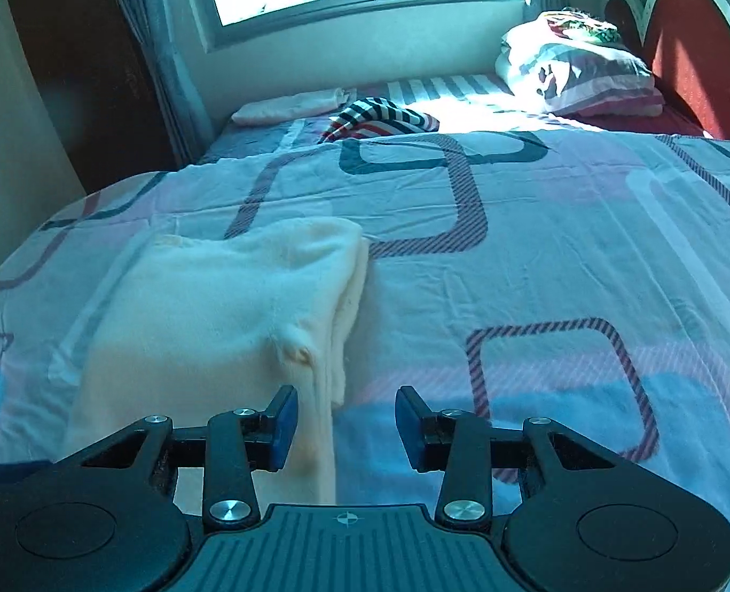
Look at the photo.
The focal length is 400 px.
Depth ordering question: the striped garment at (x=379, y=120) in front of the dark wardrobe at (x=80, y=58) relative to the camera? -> Yes
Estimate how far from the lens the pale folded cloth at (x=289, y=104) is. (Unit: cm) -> 161.7cm
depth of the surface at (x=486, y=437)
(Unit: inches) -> 3.3in
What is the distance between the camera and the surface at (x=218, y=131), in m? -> 1.902m
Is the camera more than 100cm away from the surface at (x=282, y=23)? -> Yes
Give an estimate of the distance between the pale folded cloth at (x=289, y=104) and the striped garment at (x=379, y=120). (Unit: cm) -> 90.8cm
